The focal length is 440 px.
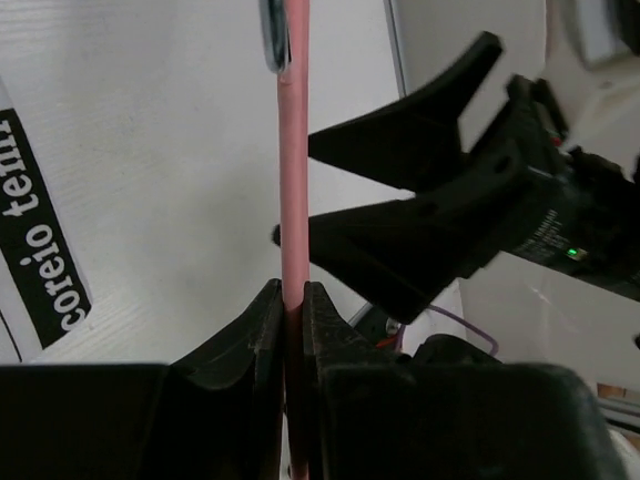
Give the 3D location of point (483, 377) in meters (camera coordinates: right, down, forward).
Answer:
(0.012, 0.011, 0.033)

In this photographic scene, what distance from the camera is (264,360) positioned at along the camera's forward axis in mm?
80

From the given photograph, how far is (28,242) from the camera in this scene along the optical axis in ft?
0.633

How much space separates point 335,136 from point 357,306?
26.4 cm

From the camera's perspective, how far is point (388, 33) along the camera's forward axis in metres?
0.507

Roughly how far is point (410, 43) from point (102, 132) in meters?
0.440

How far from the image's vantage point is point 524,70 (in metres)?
0.528

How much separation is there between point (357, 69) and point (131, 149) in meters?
0.273

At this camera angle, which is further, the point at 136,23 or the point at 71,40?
the point at 136,23

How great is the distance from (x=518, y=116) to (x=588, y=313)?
0.559m

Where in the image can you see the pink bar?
(294, 135)

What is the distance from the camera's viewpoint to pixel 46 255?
0.199 m

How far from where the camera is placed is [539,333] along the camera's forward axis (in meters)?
0.680

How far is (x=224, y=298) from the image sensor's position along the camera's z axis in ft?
1.095

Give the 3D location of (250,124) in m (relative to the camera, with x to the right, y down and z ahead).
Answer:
(-0.055, -0.091, 0.342)

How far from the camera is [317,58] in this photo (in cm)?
40.2

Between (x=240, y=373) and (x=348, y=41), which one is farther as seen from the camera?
(x=348, y=41)

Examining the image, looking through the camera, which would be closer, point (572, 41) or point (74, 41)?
point (572, 41)
